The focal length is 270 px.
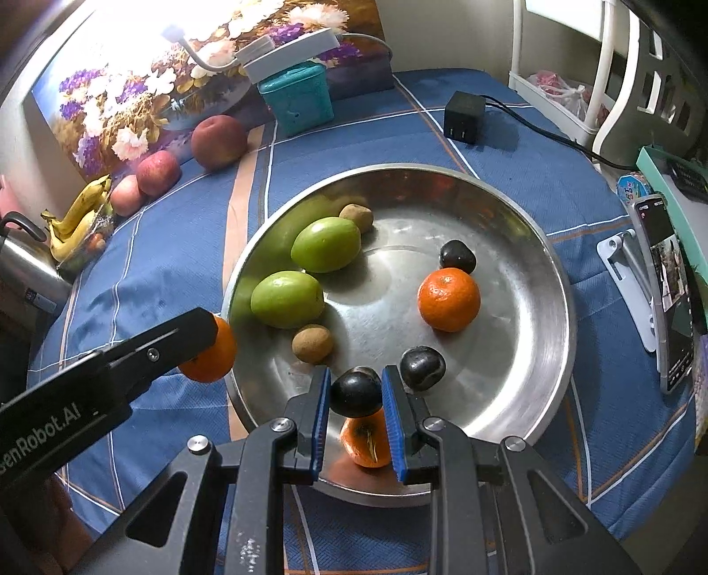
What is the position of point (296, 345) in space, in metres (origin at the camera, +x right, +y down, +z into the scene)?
(-0.036, 0.027, 0.170)

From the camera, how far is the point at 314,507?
0.471 feet

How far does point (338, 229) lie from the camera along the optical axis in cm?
18.1

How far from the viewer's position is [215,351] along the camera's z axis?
118mm

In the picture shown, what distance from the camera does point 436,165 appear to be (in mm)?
234

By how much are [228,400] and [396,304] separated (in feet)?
0.48

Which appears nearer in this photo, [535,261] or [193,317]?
[193,317]

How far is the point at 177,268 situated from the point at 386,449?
26.3cm

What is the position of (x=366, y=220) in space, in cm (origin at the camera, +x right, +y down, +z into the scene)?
(1.1, -6.5, 20.7)

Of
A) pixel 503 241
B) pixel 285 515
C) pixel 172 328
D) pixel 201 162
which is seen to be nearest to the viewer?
pixel 172 328

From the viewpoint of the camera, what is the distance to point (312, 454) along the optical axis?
0.07 meters

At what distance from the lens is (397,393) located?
9.7 cm

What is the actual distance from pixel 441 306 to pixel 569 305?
87 millimetres

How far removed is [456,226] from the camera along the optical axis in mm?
200

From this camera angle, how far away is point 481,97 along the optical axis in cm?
22.3

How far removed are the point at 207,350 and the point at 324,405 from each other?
0.213 feet

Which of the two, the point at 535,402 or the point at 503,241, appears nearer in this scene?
the point at 535,402

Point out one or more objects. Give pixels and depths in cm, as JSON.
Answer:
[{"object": "table", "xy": [168, 266], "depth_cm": 25.0}, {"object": "bowl", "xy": [553, 283], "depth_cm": 14.3}, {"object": "dark plum", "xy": [356, 392], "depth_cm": 11.9}]
